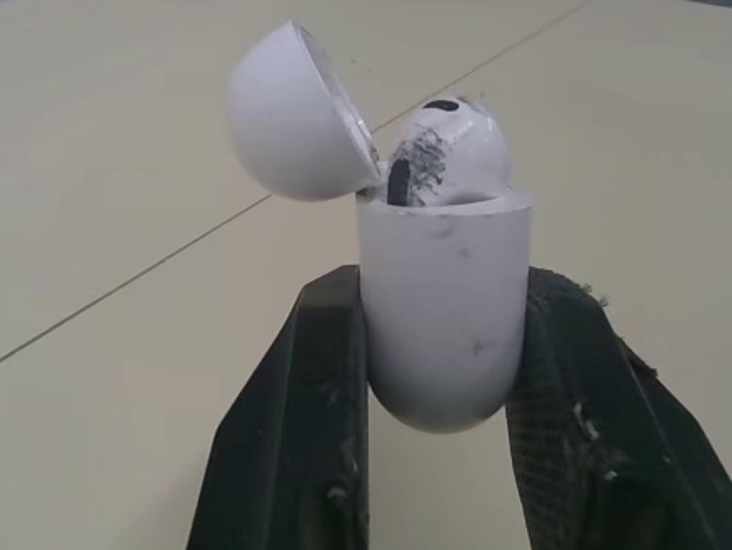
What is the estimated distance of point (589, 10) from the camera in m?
0.58

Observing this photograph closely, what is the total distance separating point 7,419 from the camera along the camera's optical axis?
0.20 m

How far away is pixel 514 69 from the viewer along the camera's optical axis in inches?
17.32

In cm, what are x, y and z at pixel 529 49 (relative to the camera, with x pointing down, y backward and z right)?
(-17.1, -47.9, 12.3)

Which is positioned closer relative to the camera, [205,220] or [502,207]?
[502,207]

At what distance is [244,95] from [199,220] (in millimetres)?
217

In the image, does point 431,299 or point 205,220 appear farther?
point 205,220

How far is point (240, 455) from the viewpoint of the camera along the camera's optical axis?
64 millimetres

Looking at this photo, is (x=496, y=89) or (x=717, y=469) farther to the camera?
(x=496, y=89)

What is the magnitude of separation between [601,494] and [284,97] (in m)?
0.05

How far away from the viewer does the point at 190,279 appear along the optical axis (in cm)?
25.1

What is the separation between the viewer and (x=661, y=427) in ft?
0.21

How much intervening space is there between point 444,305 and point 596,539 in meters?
0.03

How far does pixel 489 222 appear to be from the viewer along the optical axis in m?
0.07

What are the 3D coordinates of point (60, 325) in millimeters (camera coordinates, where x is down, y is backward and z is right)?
(18, -233, -107)

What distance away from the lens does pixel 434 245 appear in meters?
0.07

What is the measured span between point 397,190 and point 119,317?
0.612 feet
